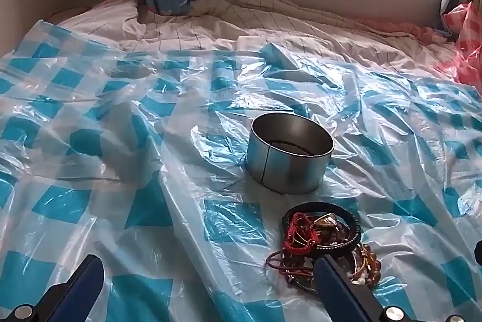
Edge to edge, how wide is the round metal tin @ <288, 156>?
0.091 meters
